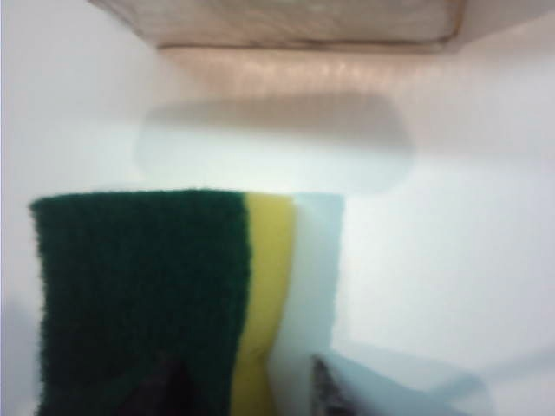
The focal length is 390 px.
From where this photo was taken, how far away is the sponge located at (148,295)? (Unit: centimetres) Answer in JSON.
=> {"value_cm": 9.6}
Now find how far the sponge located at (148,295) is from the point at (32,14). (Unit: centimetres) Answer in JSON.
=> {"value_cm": 15.8}
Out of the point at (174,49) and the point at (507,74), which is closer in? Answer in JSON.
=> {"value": "point at (507,74)"}
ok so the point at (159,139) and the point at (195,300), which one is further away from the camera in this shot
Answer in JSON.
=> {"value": "point at (159,139)"}
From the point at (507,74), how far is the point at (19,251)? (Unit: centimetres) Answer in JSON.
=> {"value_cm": 18.8}
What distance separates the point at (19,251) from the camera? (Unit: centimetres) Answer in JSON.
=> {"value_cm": 16.9}
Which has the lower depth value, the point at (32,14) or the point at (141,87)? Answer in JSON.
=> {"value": "point at (141,87)"}
